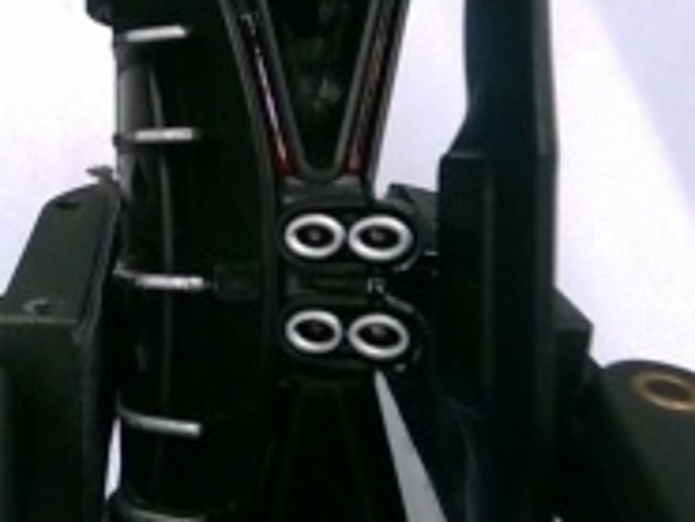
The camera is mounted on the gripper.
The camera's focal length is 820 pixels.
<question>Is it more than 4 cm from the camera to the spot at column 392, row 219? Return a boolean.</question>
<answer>True</answer>
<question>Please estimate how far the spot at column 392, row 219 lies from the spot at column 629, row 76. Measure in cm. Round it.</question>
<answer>My estimate is 19 cm.</answer>
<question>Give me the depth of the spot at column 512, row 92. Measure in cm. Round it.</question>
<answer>7 cm, roughly.</answer>
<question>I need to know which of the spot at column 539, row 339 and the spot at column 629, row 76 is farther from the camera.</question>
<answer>The spot at column 629, row 76 is more distant.</answer>
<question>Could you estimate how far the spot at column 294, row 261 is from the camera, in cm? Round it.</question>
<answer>Somewhere near 8 cm.</answer>
